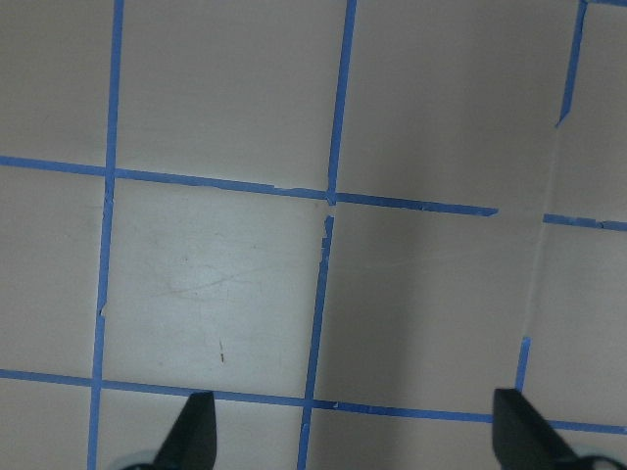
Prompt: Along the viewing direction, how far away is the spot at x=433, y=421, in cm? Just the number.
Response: 52.7

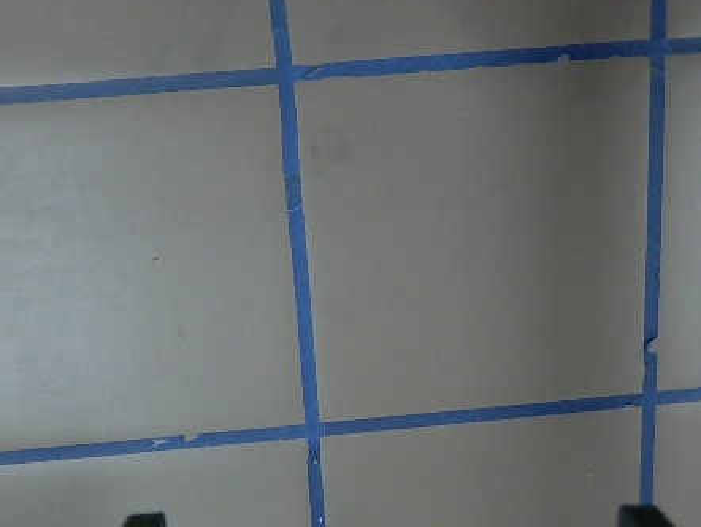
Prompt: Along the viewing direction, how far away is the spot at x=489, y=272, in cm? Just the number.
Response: 49.4

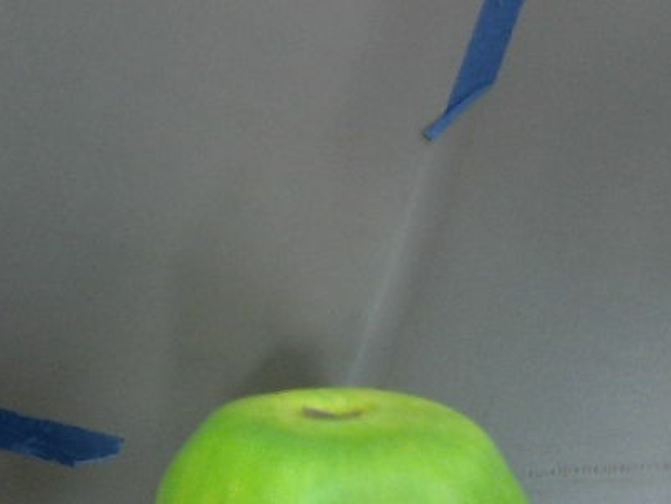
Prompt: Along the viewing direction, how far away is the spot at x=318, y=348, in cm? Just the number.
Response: 19.6

